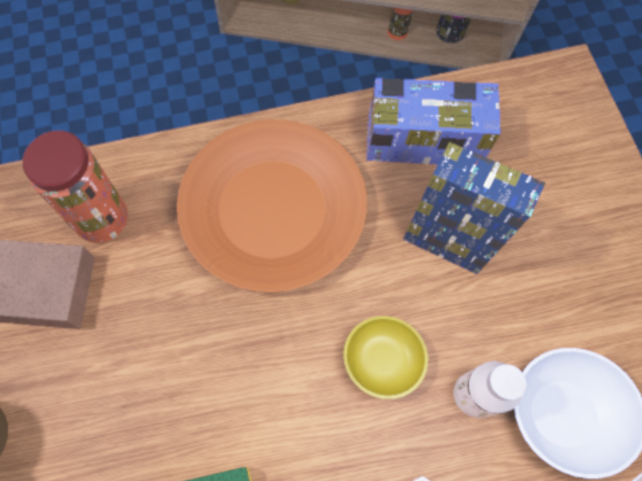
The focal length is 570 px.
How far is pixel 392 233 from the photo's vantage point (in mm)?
677

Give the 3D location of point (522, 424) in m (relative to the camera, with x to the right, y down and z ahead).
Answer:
(0.195, 0.181, 0.584)

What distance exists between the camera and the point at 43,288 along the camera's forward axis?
0.59 meters

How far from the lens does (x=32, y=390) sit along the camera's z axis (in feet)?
1.95

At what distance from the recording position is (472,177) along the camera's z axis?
0.53 m

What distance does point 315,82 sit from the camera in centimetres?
175.8

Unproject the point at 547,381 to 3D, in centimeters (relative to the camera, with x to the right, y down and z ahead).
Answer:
(23.0, 14.5, 61.6)

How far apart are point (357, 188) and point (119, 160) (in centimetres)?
29.7

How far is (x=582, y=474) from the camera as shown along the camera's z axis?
0.55 m

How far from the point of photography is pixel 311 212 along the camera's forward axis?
2.228 feet

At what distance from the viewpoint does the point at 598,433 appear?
0.60m

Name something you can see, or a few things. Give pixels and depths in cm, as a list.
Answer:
- plate [271,205]: 68.1 cm
